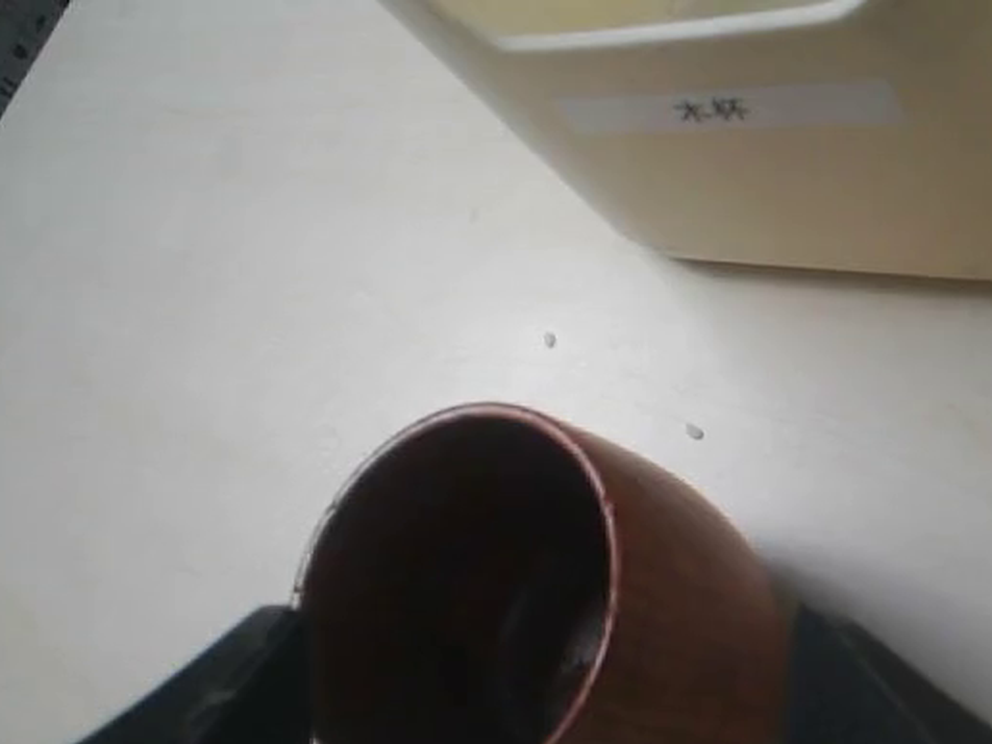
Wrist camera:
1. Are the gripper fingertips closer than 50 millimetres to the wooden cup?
nope
